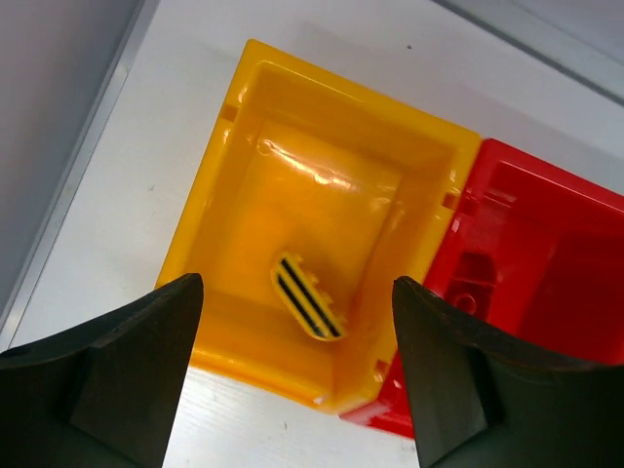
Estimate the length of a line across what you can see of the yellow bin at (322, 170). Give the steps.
Actual size: about 17.1 cm
Edges: (248, 382), (365, 89)
Apparent size = sqrt((365 - 248)^2 + (382 - 89)^2) = 315 px
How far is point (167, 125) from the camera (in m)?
0.25
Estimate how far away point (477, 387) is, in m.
0.07
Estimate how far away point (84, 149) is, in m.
0.24
